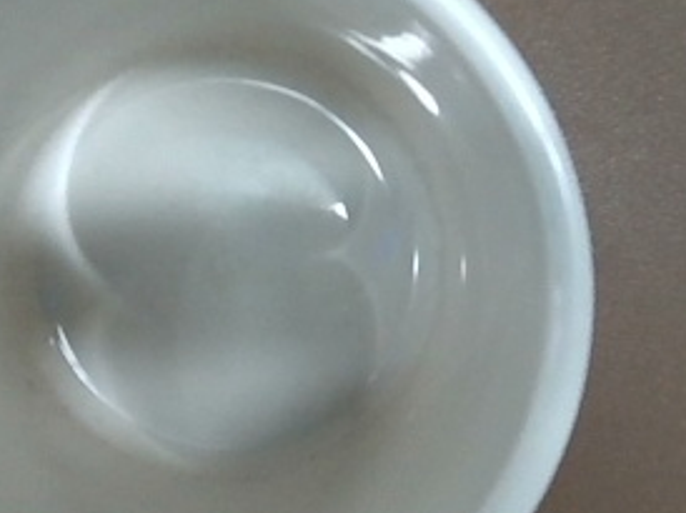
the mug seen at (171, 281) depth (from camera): 7.0 inches
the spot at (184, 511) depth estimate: 6.3 inches
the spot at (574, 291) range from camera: 4.7 inches
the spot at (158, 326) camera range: 7.1 inches
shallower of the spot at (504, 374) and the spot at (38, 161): The spot at (504, 374)
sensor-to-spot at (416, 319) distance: 7.0 inches
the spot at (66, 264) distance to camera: 6.9 inches
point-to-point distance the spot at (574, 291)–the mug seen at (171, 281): 3.3 inches
